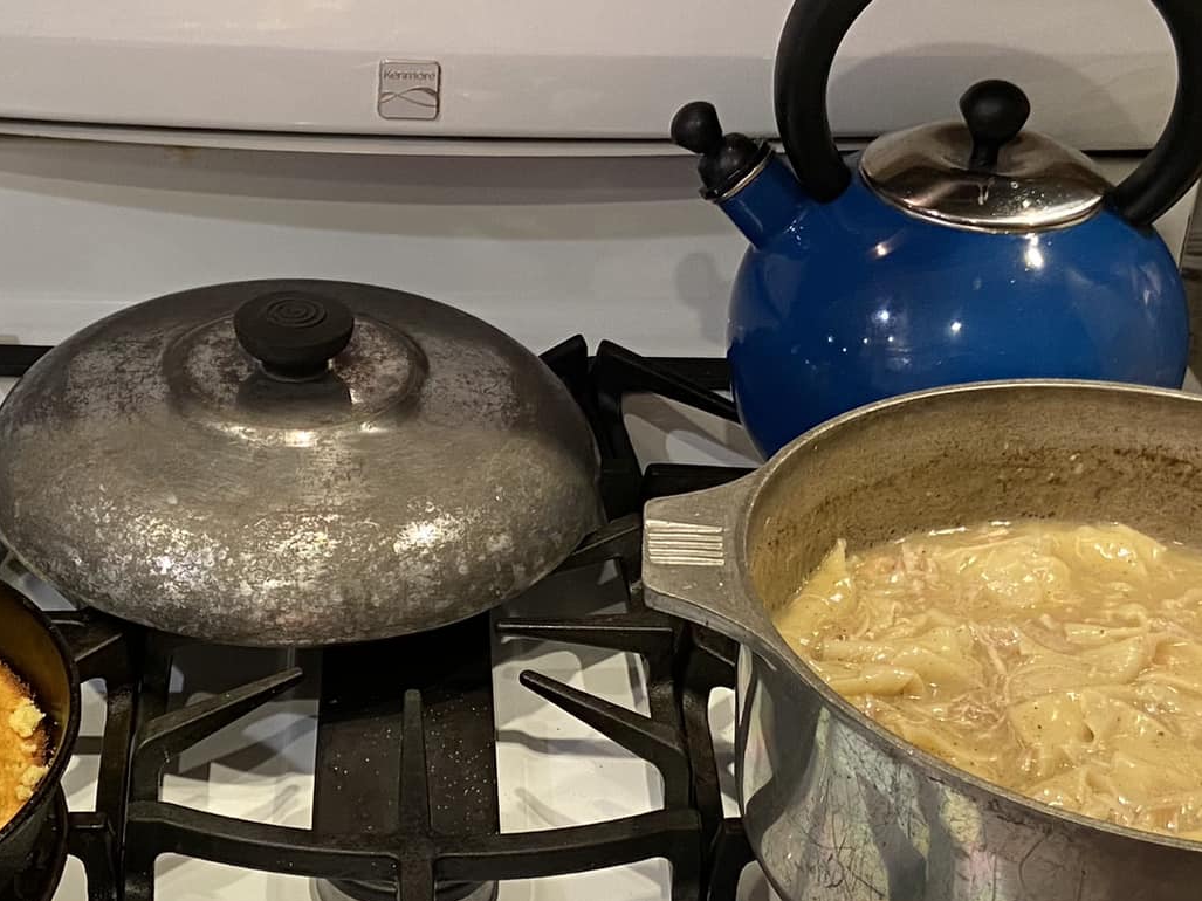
Let me know the length of the kettle lid near column 983, row 169.
0.114 meters.
Which is at a greater distance from the camera, the metal pot lid near column 290, row 463 or the stainless steel pot rim?
The metal pot lid.
Estimate the true distance between the kettle lid near column 983, row 169 and the metal pot lid near column 290, row 463.
0.351 meters.
